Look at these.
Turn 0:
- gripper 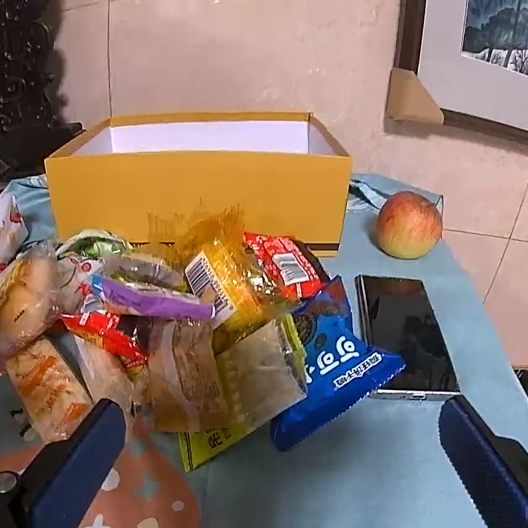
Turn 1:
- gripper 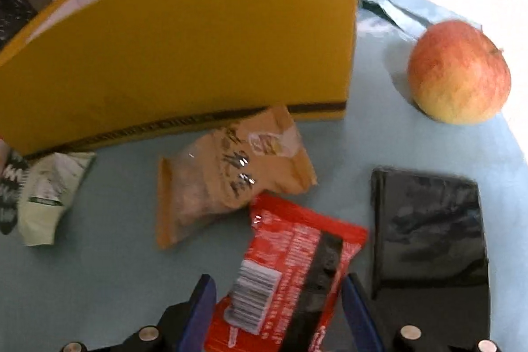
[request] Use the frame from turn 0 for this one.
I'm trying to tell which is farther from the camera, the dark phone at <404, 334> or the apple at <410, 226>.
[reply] The apple.
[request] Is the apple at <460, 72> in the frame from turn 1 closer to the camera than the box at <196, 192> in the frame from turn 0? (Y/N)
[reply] Y.
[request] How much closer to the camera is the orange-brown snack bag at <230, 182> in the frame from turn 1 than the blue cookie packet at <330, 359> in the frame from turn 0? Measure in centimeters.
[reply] 9.1 cm.
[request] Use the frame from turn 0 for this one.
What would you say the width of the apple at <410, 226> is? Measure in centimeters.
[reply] 7.6 cm.
